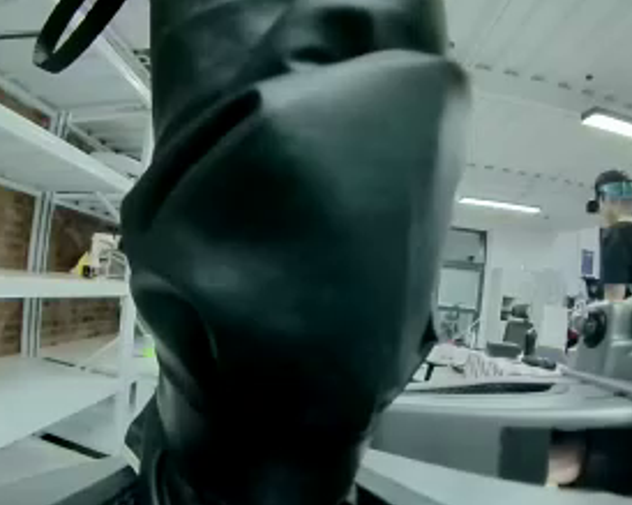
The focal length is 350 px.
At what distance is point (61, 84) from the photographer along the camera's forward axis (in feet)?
3.854

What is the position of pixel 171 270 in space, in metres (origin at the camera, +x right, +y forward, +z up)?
(-0.028, 0.065, -0.003)

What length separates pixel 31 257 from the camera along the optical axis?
1.340 metres

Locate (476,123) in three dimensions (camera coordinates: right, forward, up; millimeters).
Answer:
(1688, 3549, 1331)

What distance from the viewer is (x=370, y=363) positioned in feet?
0.227

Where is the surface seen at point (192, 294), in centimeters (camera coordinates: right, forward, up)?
(-2.4, 6.4, -0.8)

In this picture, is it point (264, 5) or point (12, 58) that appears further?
point (12, 58)

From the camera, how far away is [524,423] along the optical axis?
0.098 metres

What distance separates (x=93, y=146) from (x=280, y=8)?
7.508 ft

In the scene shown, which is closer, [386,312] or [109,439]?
[386,312]

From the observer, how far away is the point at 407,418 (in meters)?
0.117

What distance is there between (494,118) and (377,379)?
4.020m

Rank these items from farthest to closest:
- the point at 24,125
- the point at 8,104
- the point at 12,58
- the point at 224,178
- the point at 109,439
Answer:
the point at 109,439, the point at 8,104, the point at 12,58, the point at 24,125, the point at 224,178

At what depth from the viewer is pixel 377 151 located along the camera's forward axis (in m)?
0.065

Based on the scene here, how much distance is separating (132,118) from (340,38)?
1847mm

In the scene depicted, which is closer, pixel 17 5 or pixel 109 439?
pixel 17 5

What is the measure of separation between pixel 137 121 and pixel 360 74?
187.5cm

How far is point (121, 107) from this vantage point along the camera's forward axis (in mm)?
1422

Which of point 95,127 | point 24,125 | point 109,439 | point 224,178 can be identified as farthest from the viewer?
point 95,127

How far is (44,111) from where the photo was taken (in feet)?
4.476

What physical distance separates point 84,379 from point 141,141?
140.5 cm

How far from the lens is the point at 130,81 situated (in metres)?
1.191

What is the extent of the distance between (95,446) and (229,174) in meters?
1.925
